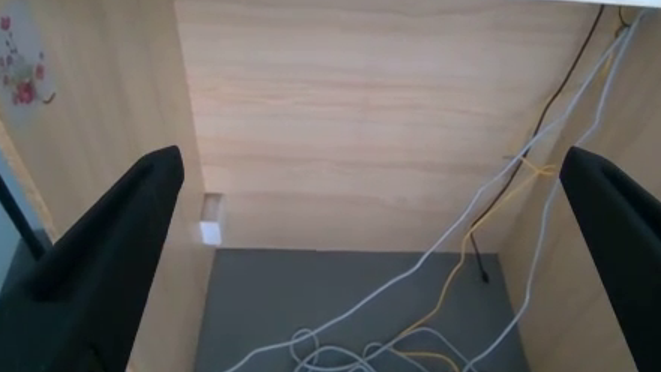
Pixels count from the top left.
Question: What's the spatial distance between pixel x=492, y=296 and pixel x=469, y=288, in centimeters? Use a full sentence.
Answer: A string stretched from pixel x=492, y=296 to pixel x=469, y=288 would measure 5.7 centimeters.

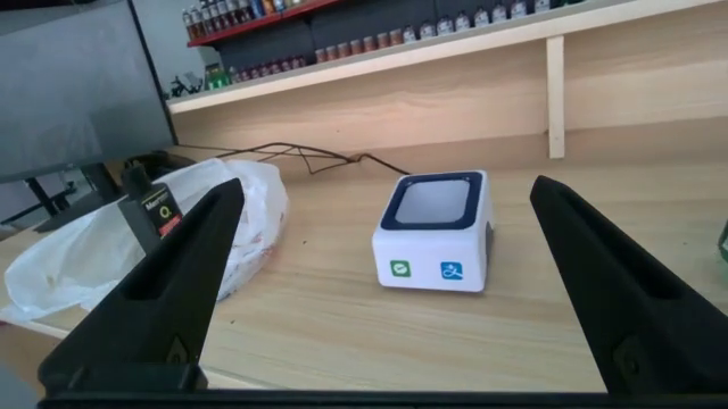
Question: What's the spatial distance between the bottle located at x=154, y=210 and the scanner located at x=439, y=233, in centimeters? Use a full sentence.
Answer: A string stretched from the bottle located at x=154, y=210 to the scanner located at x=439, y=233 would measure 40.0 centimeters.

